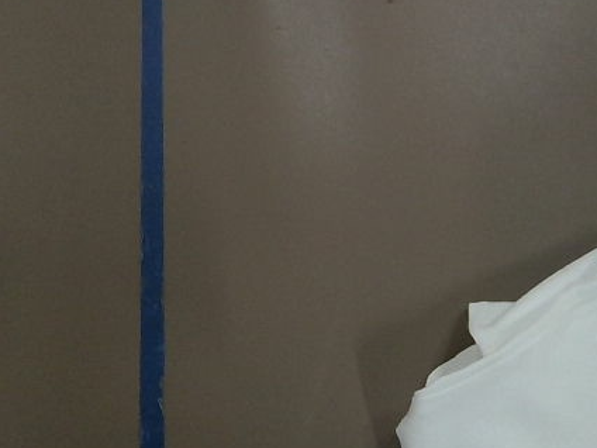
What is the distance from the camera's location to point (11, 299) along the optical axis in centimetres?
28.3

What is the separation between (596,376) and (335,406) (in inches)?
4.52

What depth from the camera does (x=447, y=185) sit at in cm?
30.6

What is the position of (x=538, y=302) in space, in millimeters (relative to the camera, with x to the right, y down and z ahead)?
(108, 35, 291)

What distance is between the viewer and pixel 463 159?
0.310 metres

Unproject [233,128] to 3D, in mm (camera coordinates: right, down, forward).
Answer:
(-30, -44, 307)

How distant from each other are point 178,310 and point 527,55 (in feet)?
0.696

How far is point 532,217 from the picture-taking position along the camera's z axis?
1.001 feet

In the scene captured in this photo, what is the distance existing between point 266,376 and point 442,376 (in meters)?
0.074

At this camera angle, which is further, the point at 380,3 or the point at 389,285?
the point at 380,3

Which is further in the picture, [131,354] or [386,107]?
[386,107]

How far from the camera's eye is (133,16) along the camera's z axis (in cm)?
31.9

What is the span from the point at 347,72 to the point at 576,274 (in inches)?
5.68

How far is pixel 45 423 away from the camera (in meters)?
0.272

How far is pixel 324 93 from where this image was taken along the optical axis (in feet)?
1.032

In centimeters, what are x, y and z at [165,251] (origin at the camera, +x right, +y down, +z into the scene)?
(-5.8, 1.2, 29.1)

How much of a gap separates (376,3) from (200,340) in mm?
186

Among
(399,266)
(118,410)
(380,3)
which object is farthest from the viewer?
(380,3)

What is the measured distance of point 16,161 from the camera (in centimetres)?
29.8

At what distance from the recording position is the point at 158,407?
0.276m

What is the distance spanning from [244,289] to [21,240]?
97 mm

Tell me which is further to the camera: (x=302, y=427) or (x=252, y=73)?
(x=252, y=73)

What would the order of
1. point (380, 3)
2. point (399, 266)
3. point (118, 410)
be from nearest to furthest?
point (118, 410) < point (399, 266) < point (380, 3)
